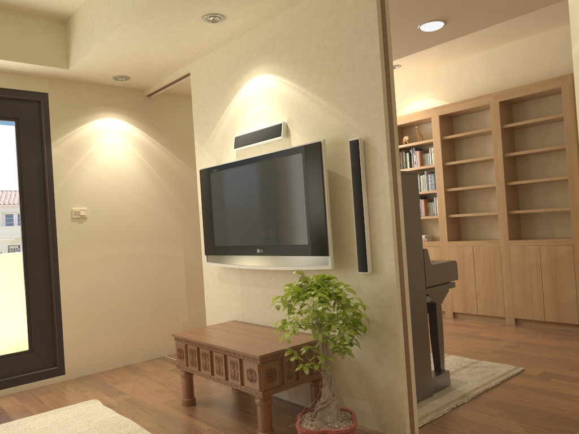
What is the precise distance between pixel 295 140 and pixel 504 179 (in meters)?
2.96

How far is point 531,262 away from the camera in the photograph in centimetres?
505

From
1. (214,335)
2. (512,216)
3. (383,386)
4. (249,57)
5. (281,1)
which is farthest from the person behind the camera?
(512,216)

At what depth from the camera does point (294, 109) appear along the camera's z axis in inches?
128

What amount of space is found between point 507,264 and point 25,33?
16.2ft

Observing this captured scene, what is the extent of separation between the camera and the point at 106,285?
4548 millimetres

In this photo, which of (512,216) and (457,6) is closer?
(457,6)

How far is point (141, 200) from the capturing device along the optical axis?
4816 mm

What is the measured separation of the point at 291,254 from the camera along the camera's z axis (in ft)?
10.4

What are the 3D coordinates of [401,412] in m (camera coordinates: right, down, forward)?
(0.60, 1.06, 2.72)

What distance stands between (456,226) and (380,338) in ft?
11.3

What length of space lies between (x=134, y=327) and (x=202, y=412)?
1660 mm

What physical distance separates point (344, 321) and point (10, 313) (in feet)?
9.42

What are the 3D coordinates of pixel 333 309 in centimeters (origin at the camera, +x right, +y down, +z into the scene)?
(23, 48, 262)

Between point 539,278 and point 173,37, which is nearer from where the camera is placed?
point 173,37

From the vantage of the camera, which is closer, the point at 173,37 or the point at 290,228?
the point at 290,228

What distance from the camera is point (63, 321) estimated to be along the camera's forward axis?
169 inches

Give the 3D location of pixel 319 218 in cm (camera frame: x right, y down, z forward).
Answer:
(18, 1, 296)

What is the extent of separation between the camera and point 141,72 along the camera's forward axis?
433cm

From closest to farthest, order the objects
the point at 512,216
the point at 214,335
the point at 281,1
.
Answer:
the point at 281,1 → the point at 214,335 → the point at 512,216

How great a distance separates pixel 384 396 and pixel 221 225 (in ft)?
5.52

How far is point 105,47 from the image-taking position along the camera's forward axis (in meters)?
3.71

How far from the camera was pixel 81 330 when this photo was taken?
4.39 meters
